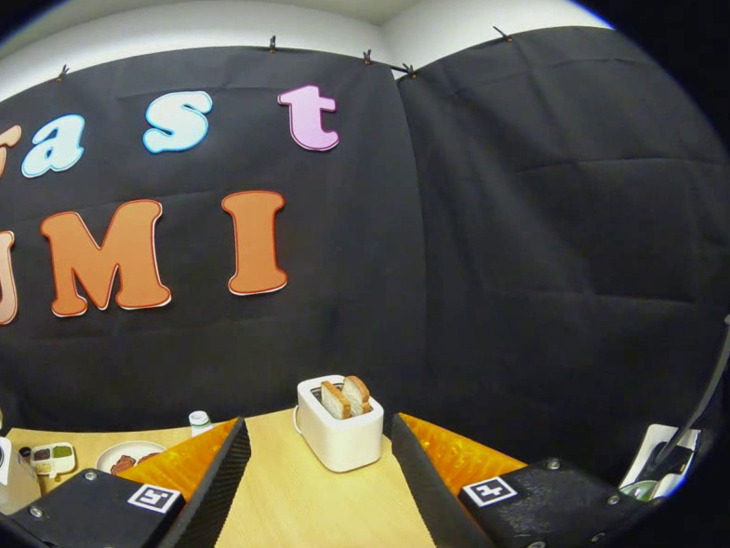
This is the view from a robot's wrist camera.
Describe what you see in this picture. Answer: A gripper with two orange and black fingers is open toward a white toaster holding bread on a wooden table, with a few other items nearby and large colourful letters on a black curtain behind.
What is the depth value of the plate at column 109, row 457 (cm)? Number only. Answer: 35.5
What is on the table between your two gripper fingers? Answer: A white toaster with bread slices
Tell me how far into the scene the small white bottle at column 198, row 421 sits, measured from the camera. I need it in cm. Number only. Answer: 38.9
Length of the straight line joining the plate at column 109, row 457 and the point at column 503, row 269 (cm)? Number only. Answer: 117.5
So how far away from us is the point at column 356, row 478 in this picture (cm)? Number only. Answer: 43.2
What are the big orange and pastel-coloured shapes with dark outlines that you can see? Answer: They are large cut-out letters fixed to a black cloth backdrop.
